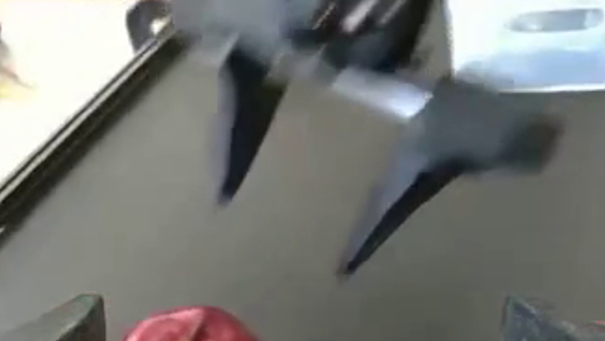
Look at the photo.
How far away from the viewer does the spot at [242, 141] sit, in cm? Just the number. 30.3
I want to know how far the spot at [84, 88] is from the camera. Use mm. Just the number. 2372
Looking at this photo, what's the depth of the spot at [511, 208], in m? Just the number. 0.377
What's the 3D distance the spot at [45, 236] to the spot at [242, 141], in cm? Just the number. 20.9
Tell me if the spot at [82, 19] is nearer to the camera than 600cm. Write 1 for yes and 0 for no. 1
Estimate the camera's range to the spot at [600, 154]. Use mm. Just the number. 401
